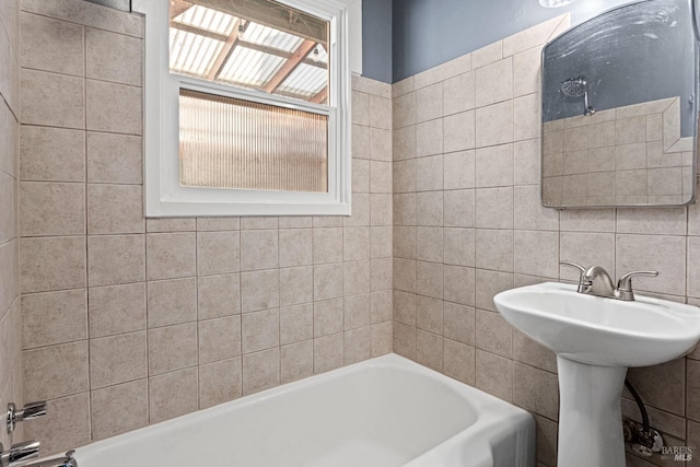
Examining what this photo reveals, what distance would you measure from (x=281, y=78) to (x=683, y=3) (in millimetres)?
1579

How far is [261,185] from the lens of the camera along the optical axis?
192 cm

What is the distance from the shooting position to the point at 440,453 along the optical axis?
1323 mm

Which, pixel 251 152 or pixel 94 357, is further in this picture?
pixel 251 152

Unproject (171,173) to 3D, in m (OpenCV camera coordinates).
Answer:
(-0.75, -0.25, 1.64)

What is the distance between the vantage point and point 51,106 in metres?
1.37

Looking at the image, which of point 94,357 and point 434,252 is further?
point 434,252

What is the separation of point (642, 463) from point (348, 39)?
2.24 m

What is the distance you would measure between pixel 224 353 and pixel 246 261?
0.42m

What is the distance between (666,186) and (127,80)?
1.93 metres

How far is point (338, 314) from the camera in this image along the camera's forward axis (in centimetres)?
212

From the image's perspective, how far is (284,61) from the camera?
201 centimetres

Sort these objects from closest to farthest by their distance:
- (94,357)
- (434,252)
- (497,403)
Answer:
(94,357) < (497,403) < (434,252)

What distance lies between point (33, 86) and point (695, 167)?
2154 millimetres

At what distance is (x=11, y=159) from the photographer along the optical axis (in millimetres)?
1153

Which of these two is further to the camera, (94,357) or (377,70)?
(377,70)

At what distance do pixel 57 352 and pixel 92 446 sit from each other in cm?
37

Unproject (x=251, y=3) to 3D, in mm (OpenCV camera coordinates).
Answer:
(-478, -1109, 1896)

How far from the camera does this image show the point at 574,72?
1.47 meters

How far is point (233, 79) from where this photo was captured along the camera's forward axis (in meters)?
1.84

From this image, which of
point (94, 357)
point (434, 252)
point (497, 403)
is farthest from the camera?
point (434, 252)

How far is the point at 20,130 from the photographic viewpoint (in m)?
1.31

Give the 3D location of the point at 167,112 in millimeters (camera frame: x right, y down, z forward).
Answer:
(-758, -505, 1635)
